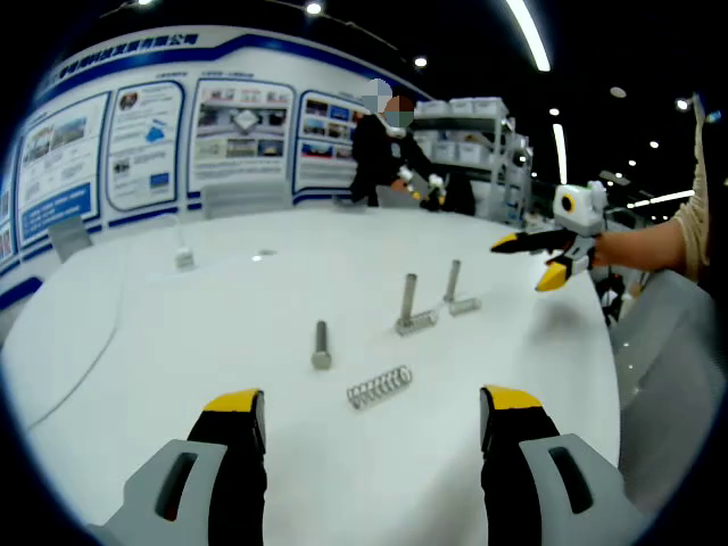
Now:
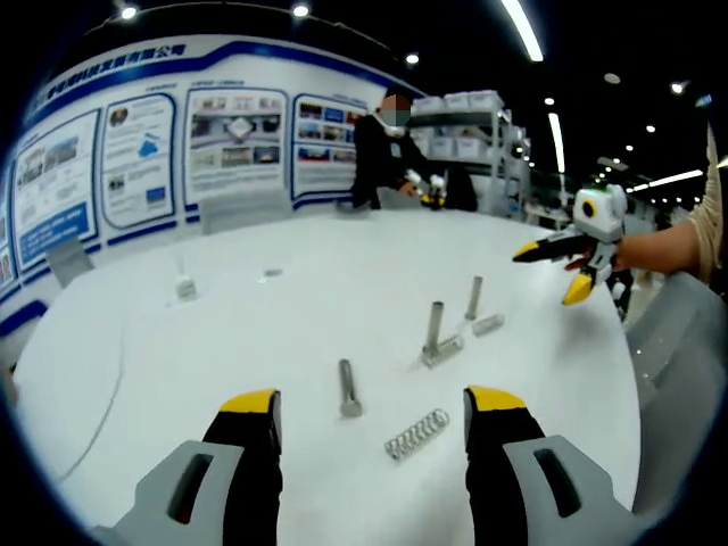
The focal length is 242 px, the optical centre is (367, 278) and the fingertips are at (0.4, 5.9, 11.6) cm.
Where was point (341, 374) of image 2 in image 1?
[317, 333]
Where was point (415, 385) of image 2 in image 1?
[386, 347]
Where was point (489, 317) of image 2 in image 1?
[467, 300]
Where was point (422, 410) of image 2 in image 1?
[388, 365]
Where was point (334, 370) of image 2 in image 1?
[312, 330]
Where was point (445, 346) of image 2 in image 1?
[418, 318]
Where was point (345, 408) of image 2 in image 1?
[316, 360]
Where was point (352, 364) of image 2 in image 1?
[329, 325]
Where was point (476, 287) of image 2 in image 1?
[454, 270]
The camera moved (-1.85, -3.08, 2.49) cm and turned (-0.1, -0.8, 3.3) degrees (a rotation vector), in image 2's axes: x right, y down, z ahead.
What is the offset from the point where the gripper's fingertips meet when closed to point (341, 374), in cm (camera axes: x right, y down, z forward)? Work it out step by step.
Match in image 1: (317, 333)
Lens distortion: too large to triangulate
Estimated depth ≈ 19.4 cm
Right of the camera ≈ -2.2 cm
Down from the camera ≈ 8.2 cm
From the fingertips = (right, down, depth) - fingertips = (-2.2, 8.2, 19.4) - (0.4, 5.9, 11.6) = (-2.6, 2.3, 7.8) cm
Would the fingertips close on that exact spot? no
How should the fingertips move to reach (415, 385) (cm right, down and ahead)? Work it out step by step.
Match in image 1: (386, 347)
Lens distortion: too large to triangulate
Estimated depth ≈ 19.7 cm
Right of the camera ≈ 4.3 cm
Down from the camera ≈ 9.5 cm
From the fingertips = (right, down, depth) - fingertips = (4.3, 9.5, 19.7) - (0.4, 5.9, 11.6) = (3.9, 3.6, 8.1) cm
Would the fingertips close on that exact spot? no
